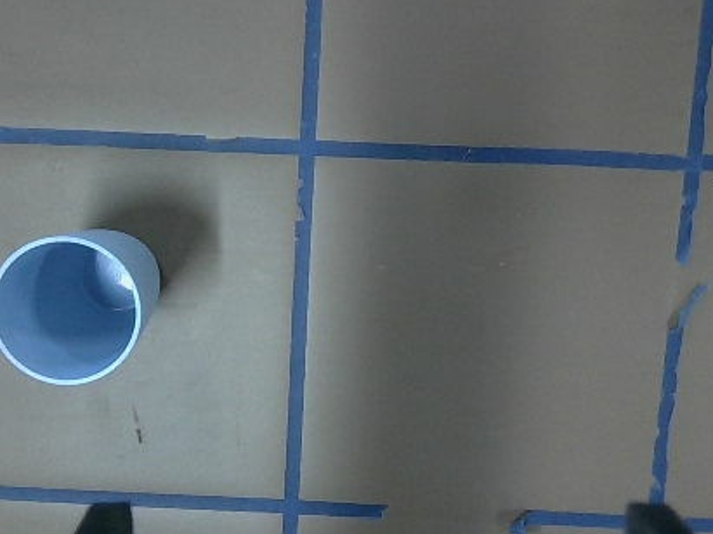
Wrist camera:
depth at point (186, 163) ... 50cm
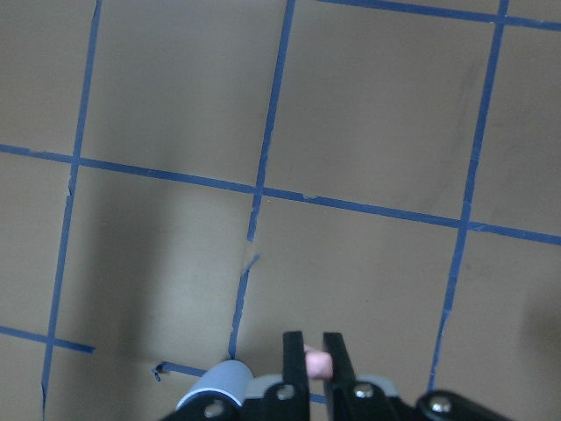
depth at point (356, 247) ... 49cm
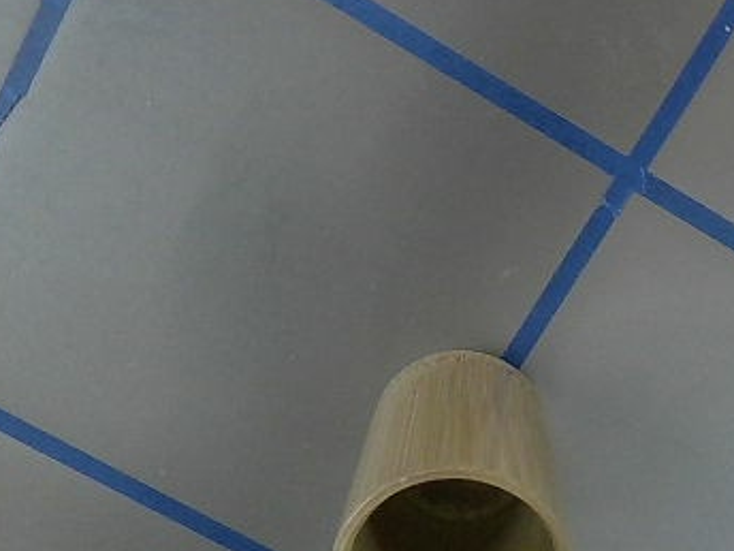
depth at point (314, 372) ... 45cm
